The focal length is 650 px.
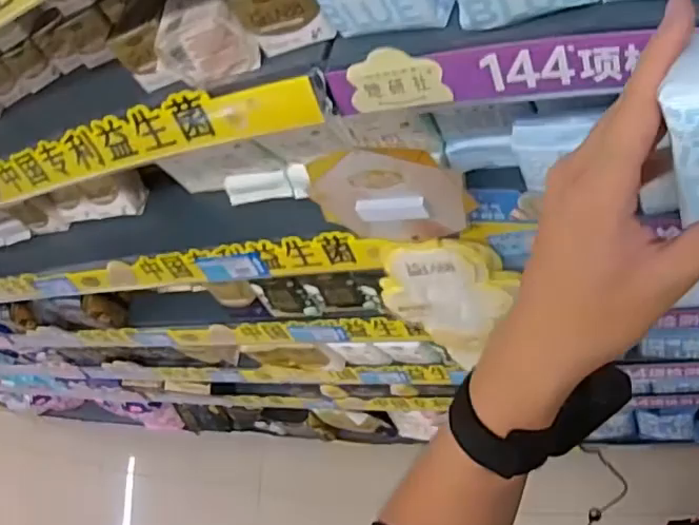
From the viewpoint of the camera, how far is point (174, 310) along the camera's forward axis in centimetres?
119.1

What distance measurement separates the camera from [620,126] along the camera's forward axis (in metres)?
0.234

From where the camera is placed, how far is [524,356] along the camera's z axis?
0.972ft

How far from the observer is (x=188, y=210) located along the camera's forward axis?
2.966 feet

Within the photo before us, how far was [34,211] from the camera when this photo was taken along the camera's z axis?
93.7 cm

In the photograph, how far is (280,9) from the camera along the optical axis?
0.438m

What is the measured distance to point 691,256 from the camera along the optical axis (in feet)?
0.771

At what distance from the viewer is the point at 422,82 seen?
43.0cm

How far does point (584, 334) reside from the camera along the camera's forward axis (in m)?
0.269
